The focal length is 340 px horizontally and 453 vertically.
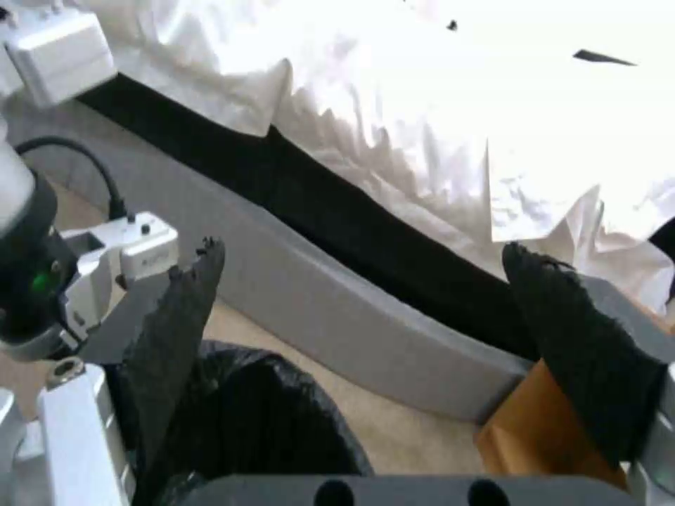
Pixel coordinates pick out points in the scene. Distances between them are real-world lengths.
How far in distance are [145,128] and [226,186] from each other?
159 millimetres

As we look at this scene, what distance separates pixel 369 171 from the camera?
2.056 feet

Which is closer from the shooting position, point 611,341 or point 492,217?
point 611,341

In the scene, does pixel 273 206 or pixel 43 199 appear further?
pixel 273 206

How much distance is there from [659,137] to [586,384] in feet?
3.312

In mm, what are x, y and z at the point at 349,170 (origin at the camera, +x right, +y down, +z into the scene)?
(19, -115, 629)

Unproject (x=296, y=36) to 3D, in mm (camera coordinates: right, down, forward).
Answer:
(-64, -247, 516)

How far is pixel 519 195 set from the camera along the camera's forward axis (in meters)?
0.602

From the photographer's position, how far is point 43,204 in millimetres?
185

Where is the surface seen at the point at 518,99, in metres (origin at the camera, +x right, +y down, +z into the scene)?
(0.327, -0.211, 0.621)

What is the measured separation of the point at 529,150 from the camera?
597 millimetres

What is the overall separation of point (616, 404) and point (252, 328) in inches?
28.57

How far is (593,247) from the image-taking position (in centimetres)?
77.4

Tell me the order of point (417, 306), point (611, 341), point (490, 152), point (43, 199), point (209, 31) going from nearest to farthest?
point (611, 341) < point (43, 199) < point (209, 31) < point (490, 152) < point (417, 306)

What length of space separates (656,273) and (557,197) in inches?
20.32

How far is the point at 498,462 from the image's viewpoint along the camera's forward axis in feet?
2.705

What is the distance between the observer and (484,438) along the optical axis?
2.869ft

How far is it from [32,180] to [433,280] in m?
0.676

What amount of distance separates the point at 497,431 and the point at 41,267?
3.066ft

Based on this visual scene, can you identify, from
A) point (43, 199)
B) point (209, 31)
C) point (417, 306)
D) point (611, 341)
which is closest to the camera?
point (611, 341)

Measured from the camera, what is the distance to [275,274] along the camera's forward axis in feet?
2.327

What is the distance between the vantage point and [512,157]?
1.992 ft

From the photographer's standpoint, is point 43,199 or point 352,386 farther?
point 352,386
